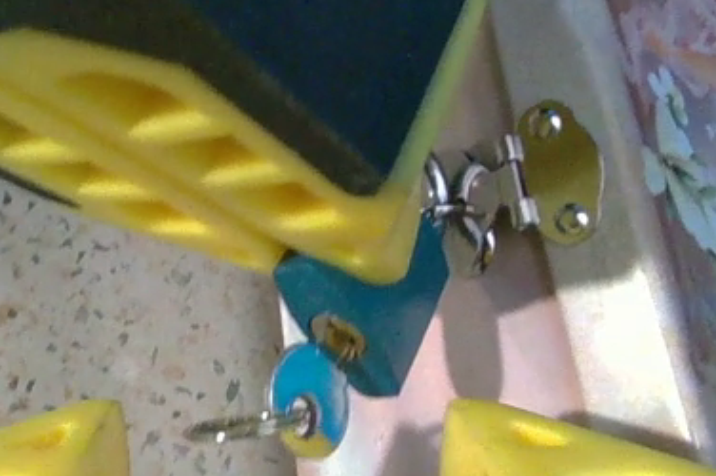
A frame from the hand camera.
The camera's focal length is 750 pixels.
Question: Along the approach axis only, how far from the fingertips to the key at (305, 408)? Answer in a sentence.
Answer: The axial distance from the jaws to the key at (305, 408) is 0.01 meters.

